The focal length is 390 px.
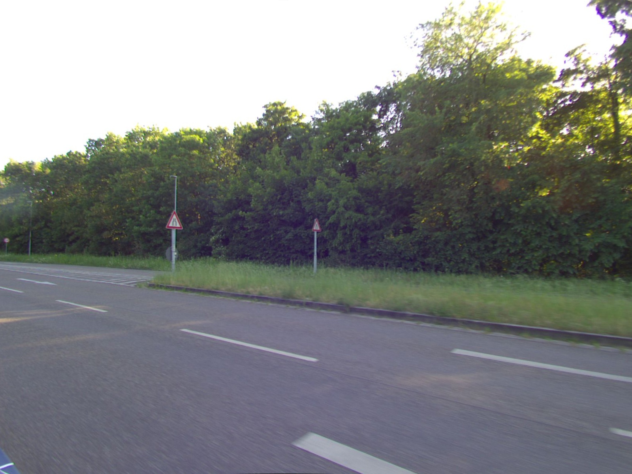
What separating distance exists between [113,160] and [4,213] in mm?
26048

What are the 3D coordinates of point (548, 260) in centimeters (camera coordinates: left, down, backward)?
(-1228, 121, -2201)

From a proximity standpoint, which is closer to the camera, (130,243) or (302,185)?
(302,185)

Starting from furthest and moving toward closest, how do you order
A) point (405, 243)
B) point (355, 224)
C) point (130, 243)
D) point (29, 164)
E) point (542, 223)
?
1. point (29, 164)
2. point (130, 243)
3. point (355, 224)
4. point (405, 243)
5. point (542, 223)

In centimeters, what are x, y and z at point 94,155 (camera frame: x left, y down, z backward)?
(3409, -1213, -5807)

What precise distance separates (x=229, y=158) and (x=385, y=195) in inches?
1085

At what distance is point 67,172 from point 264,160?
40.9 m

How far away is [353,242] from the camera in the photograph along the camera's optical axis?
89.5 ft

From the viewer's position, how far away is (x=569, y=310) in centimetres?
755

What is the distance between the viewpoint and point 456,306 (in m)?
8.22

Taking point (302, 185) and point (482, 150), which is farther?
point (302, 185)

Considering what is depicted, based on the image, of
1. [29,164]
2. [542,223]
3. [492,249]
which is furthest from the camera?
[29,164]

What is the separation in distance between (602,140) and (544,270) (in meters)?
17.2

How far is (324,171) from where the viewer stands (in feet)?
98.5

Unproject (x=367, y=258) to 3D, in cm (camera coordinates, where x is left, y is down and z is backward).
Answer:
(-329, 133, -2596)

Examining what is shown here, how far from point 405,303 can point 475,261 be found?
1624 cm

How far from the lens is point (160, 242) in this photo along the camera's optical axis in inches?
1535

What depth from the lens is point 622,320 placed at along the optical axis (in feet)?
22.4

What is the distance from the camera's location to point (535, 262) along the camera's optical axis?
69.7ft

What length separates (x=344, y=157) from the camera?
32.5m

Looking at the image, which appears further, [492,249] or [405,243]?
[405,243]

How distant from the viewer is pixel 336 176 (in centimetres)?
2777

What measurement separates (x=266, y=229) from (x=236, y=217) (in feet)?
12.1
